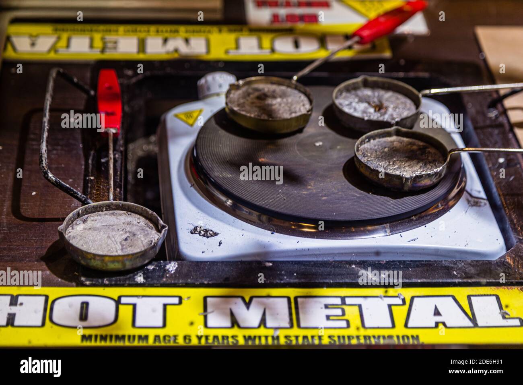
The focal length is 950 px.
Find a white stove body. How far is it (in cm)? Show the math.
Pixel: (269, 245)
Endpoints: (162, 196), (502, 240)
Apparent size = √((502 − 162)² + (240 − 196)²) = 343 px
Actual size ≈ 23.0 cm
Depth = focal length × actual size ÷ apparent size = 950 × 23.0 ÷ 343 = 63.7 cm
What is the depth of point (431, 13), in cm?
88.8
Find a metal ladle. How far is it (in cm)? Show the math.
Pixel: (97, 205)
Endpoints: (49, 74), (127, 268)
Apparent size = √((127 − 49)² + (268 − 74)²) = 209 px
Actual size ≈ 13.6 cm
Depth = focal length × actual size ÷ apparent size = 950 × 13.6 ÷ 209 = 61.8 cm
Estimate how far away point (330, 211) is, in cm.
63.1
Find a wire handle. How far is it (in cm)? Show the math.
Pixel: (46, 131)
Endpoints: (57, 67), (59, 188)
Apparent size = √((59 − 57)² + (188 − 67)²) = 121 px
Actual size ≈ 8.5 cm
Depth = focal length × actual size ÷ apparent size = 950 × 8.5 ÷ 121 = 66.7 cm
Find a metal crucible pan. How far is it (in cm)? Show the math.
Pixel: (102, 219)
Endpoints: (55, 68), (124, 269)
Apparent size = √((124 − 55)² + (269 − 68)²) = 213 px
Actual size ≈ 13.6 cm
Depth = focal length × actual size ÷ apparent size = 950 × 13.6 ÷ 213 = 60.7 cm
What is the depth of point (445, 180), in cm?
66.1
